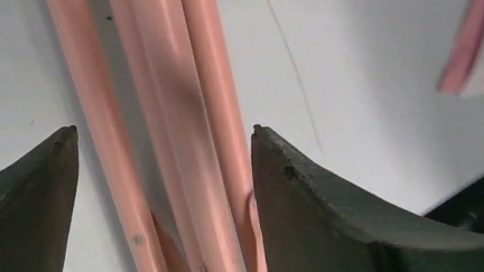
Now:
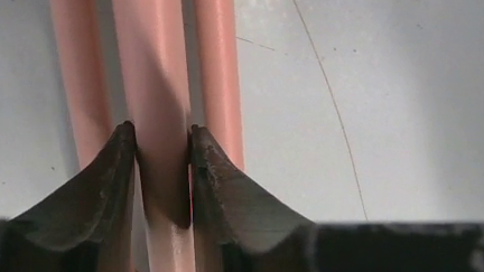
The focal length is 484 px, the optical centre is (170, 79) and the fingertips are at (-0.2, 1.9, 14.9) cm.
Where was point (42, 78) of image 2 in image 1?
[16, 35]
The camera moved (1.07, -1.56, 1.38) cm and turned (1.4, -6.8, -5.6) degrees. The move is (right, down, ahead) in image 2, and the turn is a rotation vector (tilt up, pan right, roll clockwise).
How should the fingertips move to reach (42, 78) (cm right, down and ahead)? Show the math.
In image 1: (16, 35)
Lens distortion: small
With the camera's turn undone = (16, 35) rotated by (-1.4, 6.8, 5.6) degrees = (82, 36)
Parallax in y = 36 − 78 = -42 px
Pixels from centre = 36 − 79 = -43 px
Depth = (focal length × move down − pixels from centre × move ahead) / parallax = (484 × (-1.56) − (-43) × 1.38) / (-42) = (-755.04 − (-59.34)) / (-42) = -695.7 / (-42) = 16.6 cm
Right of the camera = (x − centre x) × depth / focal length = (42 − 170) × 16.6 / 484 = -4.4 cm
Down from the camera = (y − centre y) × depth / focal length = (78 − 79) × 16.6 / 484 = 0.0 cm
From the fingertips = (right, down, depth) − fingertips = (-4.4, 0.0, 16.6) − (-0.2, 1.9, 14.9) = (-4.2, -1.9, 1.7) cm
If I closed now, would that point be between the fingertips? no
